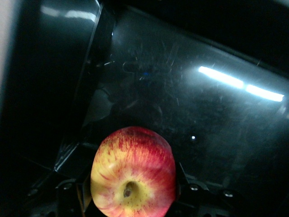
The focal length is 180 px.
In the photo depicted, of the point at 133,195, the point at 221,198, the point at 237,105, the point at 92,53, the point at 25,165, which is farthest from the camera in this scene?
the point at 237,105

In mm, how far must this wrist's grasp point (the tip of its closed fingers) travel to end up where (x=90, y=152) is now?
82

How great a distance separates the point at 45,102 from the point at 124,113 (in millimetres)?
89

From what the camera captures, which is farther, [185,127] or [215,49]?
[185,127]

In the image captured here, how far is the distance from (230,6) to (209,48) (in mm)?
71

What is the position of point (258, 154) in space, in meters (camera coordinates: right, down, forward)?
(0.140, 0.055, 0.215)

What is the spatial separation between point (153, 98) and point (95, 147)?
95mm

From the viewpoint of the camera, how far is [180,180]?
0.126m

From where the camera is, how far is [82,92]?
18.8 cm

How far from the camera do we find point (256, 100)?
19.8 centimetres

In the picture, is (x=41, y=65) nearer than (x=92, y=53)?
Yes

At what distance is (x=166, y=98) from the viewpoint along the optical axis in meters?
0.201

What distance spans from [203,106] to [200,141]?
43 millimetres

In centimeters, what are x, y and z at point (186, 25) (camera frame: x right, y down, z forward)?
(4.0, -8.3, 17.0)

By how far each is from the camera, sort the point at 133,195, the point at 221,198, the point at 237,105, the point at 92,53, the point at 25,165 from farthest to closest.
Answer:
the point at 237,105 > the point at 92,53 > the point at 25,165 > the point at 133,195 > the point at 221,198

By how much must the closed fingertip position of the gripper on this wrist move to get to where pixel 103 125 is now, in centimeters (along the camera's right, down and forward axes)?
(-4.1, -4.4, 4.7)

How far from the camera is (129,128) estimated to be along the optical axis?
0.144m

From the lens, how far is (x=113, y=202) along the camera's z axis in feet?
0.398

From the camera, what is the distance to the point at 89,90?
0.639 ft

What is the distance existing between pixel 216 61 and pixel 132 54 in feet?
0.301

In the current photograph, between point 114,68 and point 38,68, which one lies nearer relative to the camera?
point 38,68

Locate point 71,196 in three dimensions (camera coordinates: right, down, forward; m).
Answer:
(-0.044, 0.051, 0.103)

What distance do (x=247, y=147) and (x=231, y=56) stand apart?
4.36 inches

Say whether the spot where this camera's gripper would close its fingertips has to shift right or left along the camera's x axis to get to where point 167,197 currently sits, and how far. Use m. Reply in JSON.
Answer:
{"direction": "right", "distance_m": 0.025}

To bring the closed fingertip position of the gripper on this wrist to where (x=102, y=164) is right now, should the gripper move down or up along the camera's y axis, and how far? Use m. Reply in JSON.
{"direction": "up", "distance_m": 0.025}

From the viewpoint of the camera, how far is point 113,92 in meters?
0.202

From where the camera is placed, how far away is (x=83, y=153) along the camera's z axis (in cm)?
22.0
